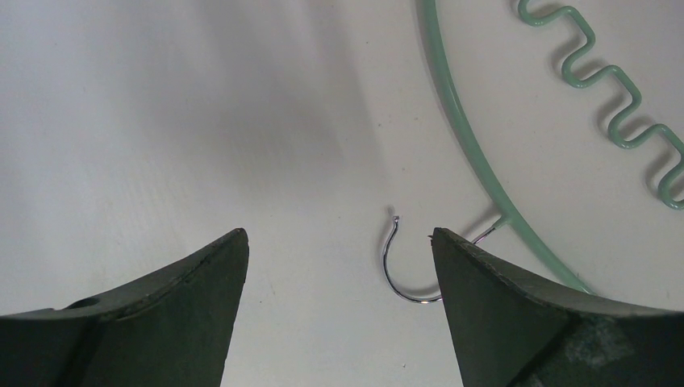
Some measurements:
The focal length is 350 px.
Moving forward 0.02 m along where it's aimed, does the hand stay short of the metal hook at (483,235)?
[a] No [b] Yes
b
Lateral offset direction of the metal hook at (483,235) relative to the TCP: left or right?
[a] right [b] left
a
